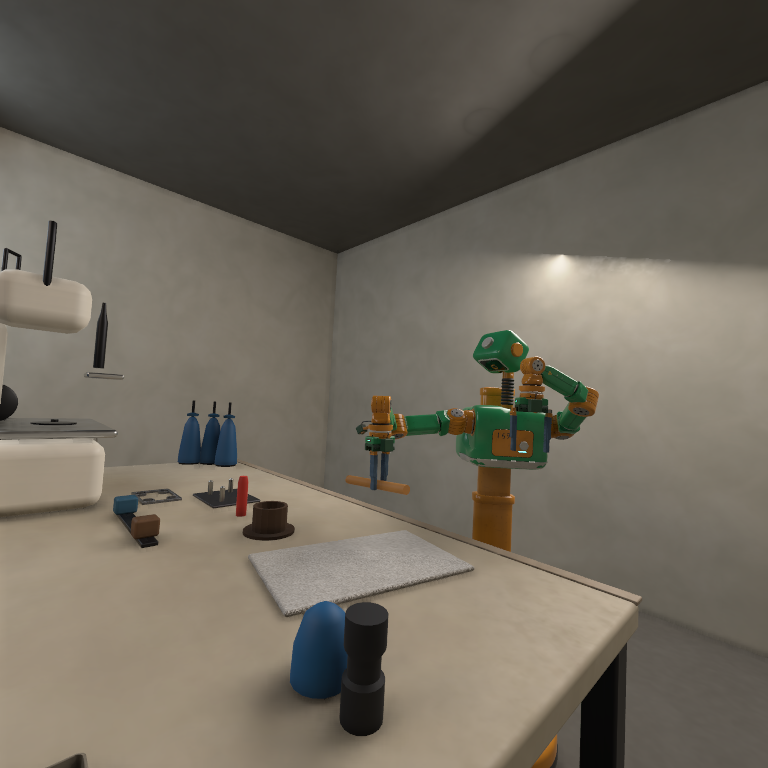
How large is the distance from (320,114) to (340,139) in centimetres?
25.2

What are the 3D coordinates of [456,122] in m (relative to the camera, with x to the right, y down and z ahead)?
(0.469, -1.693, 2.510)

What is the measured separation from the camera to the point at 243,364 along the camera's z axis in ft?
13.221

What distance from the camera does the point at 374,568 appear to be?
0.915 metres

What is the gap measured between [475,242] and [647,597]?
282.3 cm

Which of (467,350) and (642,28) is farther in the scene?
(467,350)

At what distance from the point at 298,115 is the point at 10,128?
7.105 ft

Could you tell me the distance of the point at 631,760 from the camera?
1313 mm

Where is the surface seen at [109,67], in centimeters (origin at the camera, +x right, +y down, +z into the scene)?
(-157.5, -181.6, 222.5)

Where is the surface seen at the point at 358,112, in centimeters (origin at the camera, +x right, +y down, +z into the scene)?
(-16.2, -172.9, 246.9)

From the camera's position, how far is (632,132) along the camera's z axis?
251.5cm

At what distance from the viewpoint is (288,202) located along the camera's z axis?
3651mm

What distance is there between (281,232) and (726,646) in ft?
15.789

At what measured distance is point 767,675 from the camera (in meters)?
1.794

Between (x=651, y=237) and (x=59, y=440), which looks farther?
(x=651, y=237)

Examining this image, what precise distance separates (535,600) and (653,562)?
2.025m

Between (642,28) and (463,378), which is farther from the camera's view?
(463,378)

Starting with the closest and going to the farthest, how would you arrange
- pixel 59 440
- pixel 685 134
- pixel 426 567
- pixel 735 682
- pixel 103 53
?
pixel 426 567, pixel 59 440, pixel 735 682, pixel 103 53, pixel 685 134

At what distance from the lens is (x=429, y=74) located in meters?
2.157

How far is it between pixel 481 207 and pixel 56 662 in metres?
3.639

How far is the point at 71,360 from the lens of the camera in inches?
120.81

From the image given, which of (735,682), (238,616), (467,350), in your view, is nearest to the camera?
(238,616)

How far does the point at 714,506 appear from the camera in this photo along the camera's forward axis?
211.1cm
